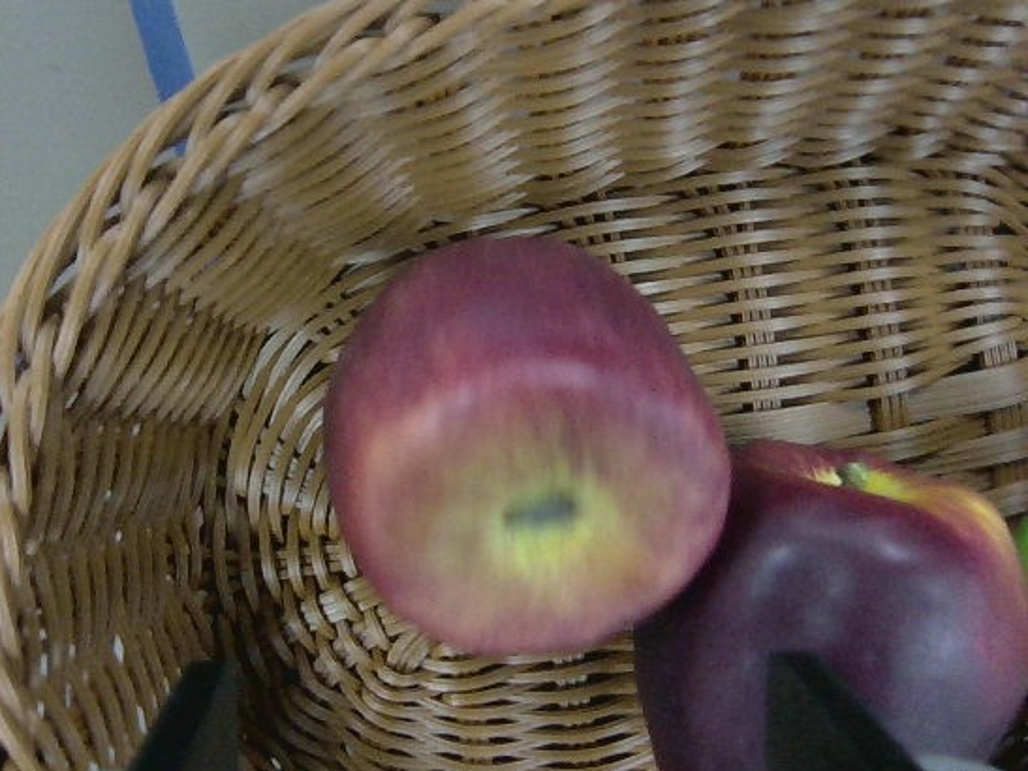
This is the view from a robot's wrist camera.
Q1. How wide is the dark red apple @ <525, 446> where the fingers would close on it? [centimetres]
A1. 7.4 cm

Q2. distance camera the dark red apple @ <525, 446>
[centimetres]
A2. 15.3 cm

